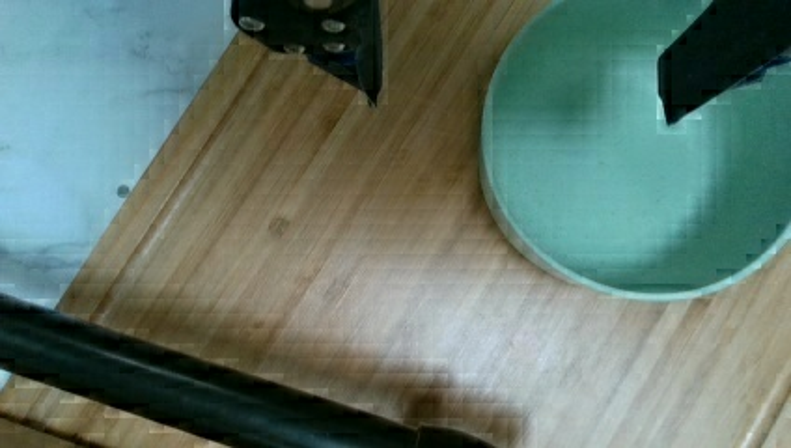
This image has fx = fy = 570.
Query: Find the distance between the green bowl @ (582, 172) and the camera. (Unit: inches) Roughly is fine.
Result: 10
